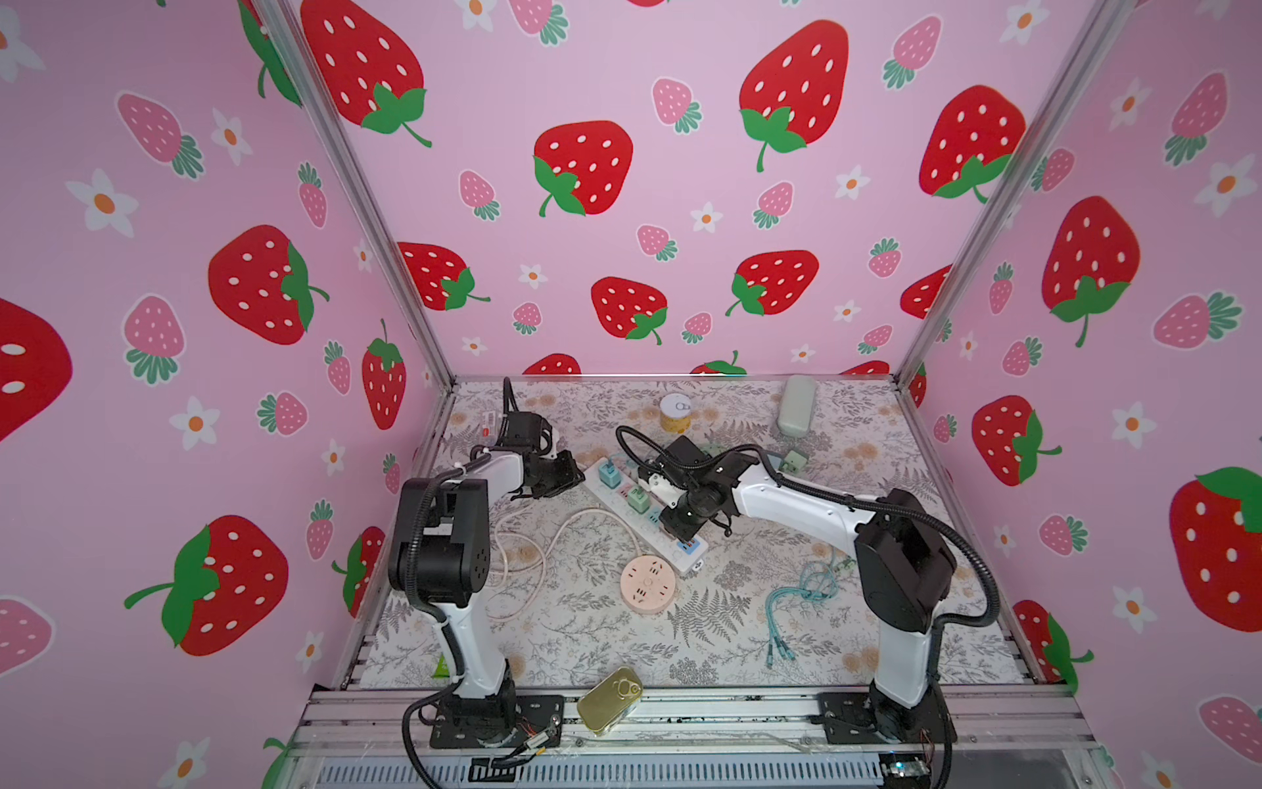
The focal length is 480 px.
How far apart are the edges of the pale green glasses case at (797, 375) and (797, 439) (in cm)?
18.7
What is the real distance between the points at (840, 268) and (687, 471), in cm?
64.1
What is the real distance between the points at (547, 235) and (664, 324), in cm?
33.1
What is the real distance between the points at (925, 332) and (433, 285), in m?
1.150
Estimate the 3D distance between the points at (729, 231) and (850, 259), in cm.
27.7
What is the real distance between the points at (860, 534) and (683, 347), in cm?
78.5
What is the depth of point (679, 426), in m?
1.107
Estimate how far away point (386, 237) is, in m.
0.954
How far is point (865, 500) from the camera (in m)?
0.534
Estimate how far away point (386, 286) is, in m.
1.016
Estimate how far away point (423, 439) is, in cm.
117.5
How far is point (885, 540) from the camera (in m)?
0.488
